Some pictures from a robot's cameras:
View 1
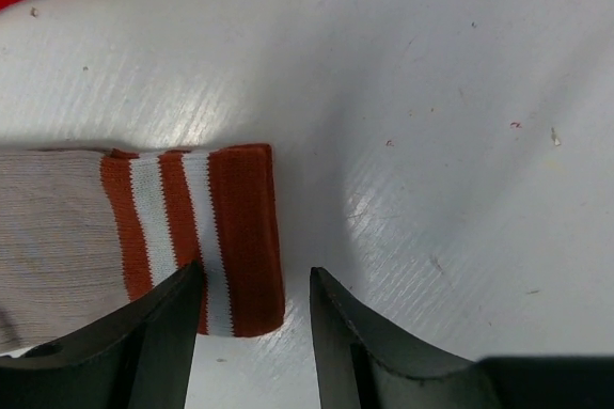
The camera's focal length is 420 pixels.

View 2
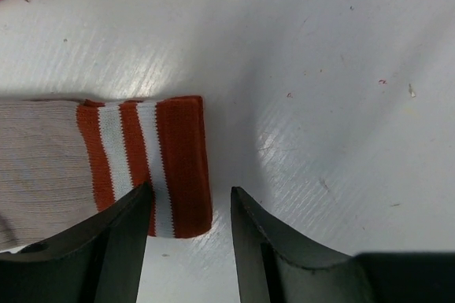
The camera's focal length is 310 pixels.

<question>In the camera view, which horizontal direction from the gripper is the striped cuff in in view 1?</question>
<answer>Left</answer>
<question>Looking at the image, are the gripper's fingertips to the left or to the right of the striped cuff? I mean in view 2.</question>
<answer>Right</answer>
